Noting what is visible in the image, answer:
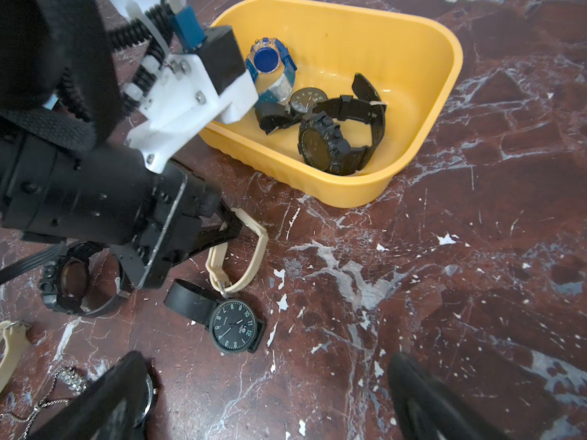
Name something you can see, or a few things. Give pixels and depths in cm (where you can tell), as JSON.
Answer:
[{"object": "little silver chain", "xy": [67, 375]}, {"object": "cream strap", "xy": [237, 251], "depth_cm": 23.6}, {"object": "yellow box", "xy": [454, 57], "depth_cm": 20.3}]

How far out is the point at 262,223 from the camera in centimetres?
24.4

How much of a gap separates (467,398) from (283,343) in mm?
127

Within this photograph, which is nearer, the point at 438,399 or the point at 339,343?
the point at 438,399

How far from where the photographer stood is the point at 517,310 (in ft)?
0.643

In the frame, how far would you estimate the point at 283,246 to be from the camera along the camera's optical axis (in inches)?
9.20

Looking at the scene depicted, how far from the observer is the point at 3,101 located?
7.2 centimetres

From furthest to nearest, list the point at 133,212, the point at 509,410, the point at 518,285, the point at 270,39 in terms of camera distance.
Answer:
1. the point at 270,39
2. the point at 518,285
3. the point at 509,410
4. the point at 133,212

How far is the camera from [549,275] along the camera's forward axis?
0.202 metres

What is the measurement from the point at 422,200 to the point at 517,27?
218 millimetres

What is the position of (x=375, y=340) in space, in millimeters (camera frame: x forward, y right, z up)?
(197, 61, -86)

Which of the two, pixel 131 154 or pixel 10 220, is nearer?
pixel 10 220

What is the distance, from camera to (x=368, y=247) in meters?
0.224

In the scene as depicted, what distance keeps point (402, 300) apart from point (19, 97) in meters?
0.242

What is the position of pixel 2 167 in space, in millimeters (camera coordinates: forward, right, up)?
(85, -116, 20)

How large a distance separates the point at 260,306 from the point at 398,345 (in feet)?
0.360

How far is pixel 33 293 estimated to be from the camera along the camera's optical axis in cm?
24.7

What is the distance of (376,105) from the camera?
24.3cm
